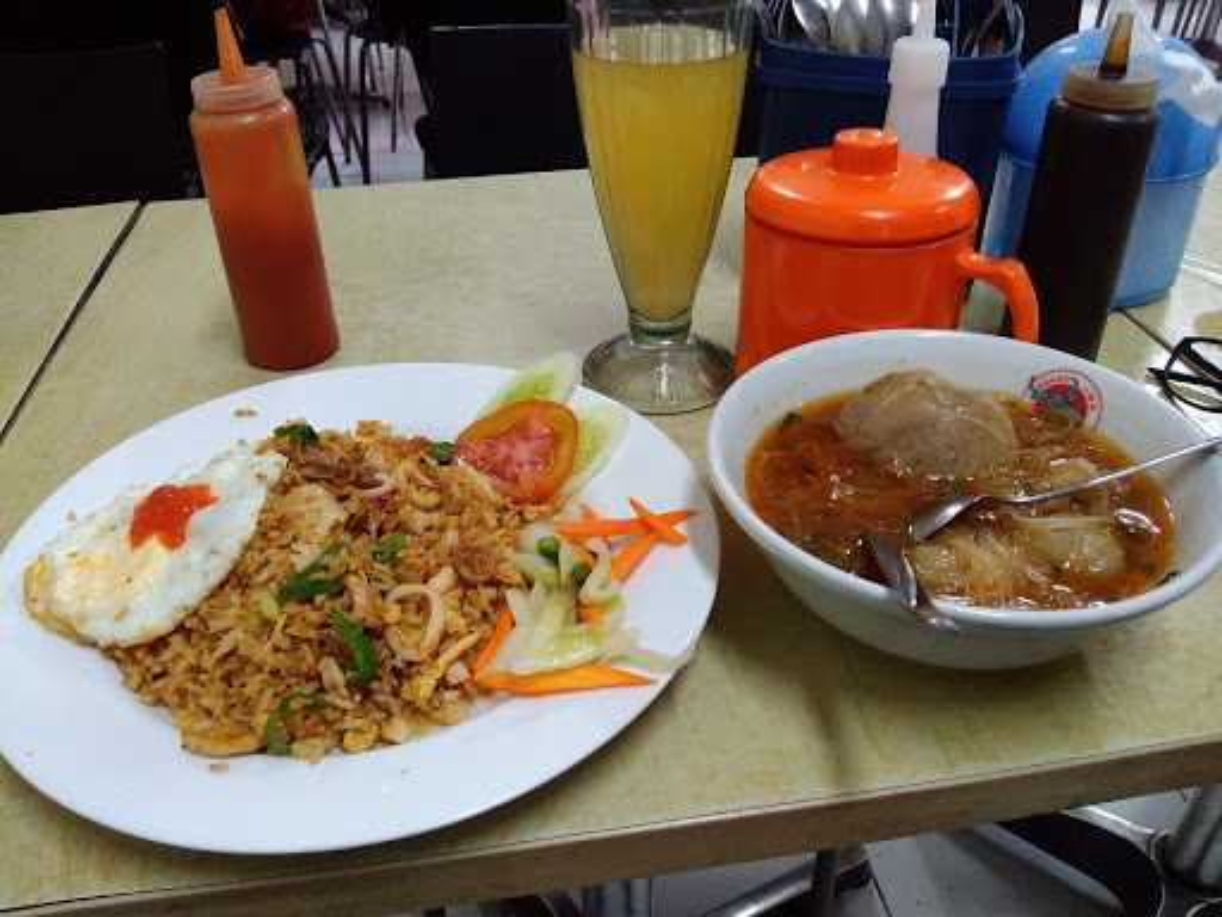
Q: Looking at the red squeeze bottle near (263, 211), how wide is it?
A: The span of the red squeeze bottle near (263, 211) from edge to edge is 0.051 metres.
Q: Give the depth of the orange lid relative to the camera.
A: The orange lid lies at roughly 0.679 metres from the camera.
Q: Between the dumpling in soup near (929, 428) and the orange lid, who has larger size in reality?
A: Out of the dumpling in soup near (929, 428) and the orange lid, the one that is bigger in person is the orange lid.
Q: Longest side of the red squeeze bottle near (263, 211) — how long?
A: The true length of the red squeeze bottle near (263, 211), not its pixel size, is 0.189 metres.
Q: What length does the shredded carrot near (564, 679) have?
A: End to end, the shredded carrot near (564, 679) spans about 0.065 metres.
